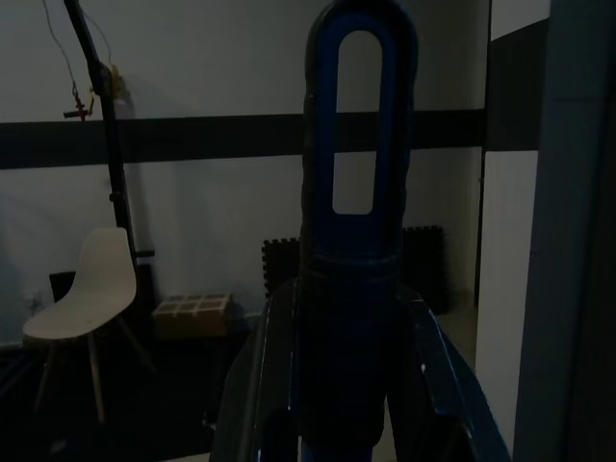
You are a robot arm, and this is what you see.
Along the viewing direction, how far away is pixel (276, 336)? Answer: It's roughly 0.073 meters from the lens.
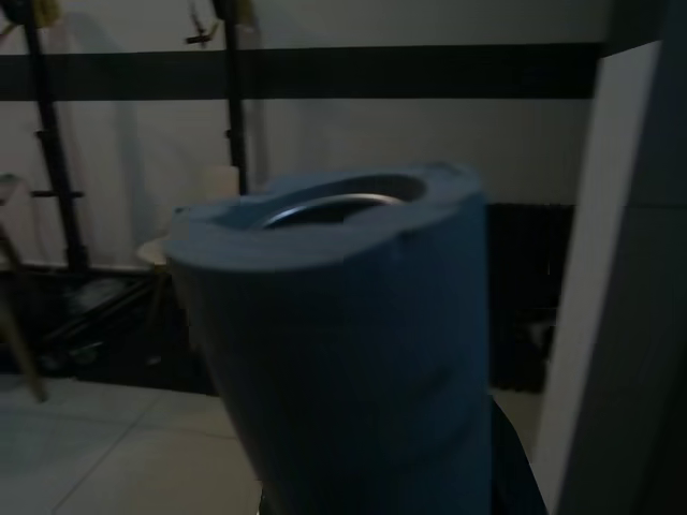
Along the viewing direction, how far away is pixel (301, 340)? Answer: It's roughly 0.070 meters from the lens.
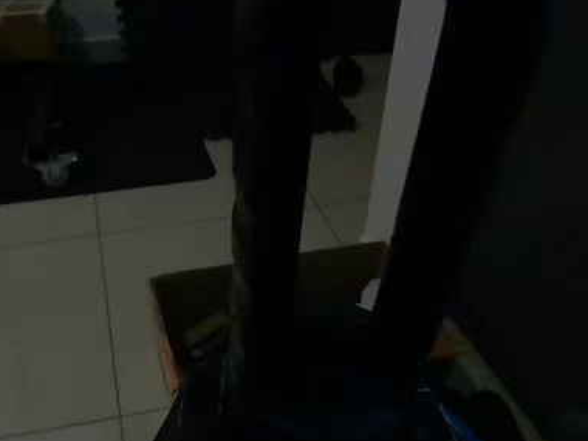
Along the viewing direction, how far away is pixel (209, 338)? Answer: It's roughly 1.065 meters from the lens.
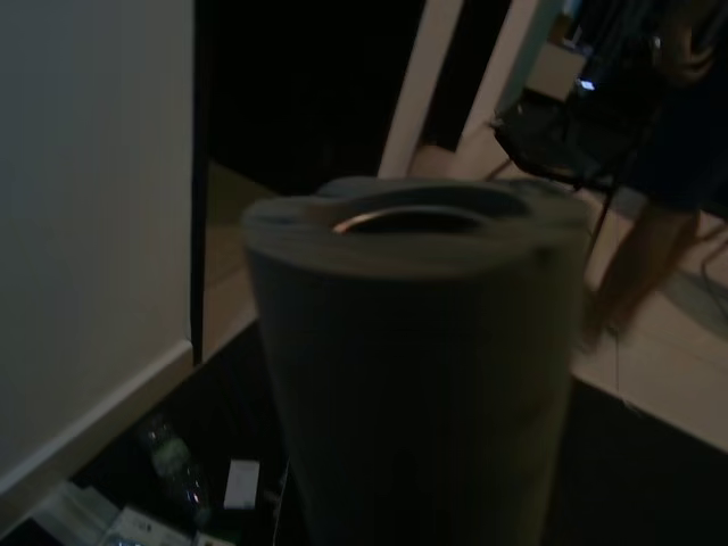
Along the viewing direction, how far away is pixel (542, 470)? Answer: It's roughly 0.082 meters from the lens.
